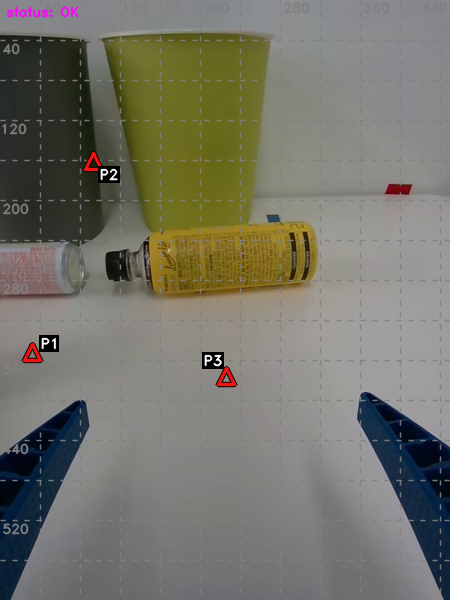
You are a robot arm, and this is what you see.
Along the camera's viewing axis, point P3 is 28.3 cm out.
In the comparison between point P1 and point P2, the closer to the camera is point P1.
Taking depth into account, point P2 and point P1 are 27.8 cm apart.
